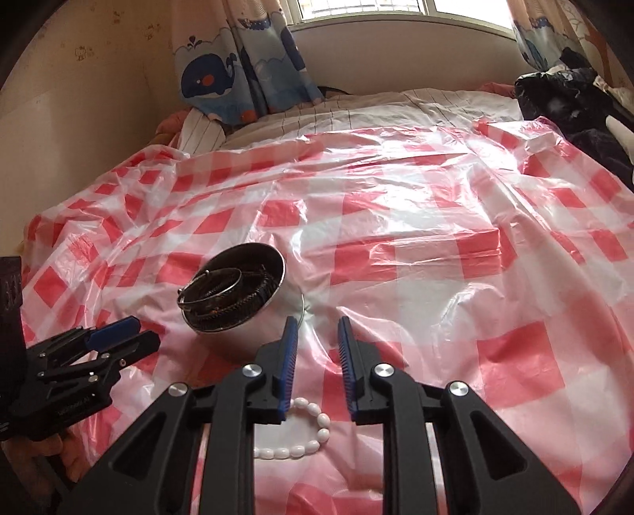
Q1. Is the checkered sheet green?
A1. No, the checkered sheet is red and white.

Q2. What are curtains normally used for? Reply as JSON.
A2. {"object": "curtains", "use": "covering a window to block light and give privacy"}

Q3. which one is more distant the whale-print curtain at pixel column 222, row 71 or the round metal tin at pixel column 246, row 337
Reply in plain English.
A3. The whale-print curtain, by depth.

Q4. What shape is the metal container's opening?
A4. Round

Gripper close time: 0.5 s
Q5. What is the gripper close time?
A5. 0.5 s

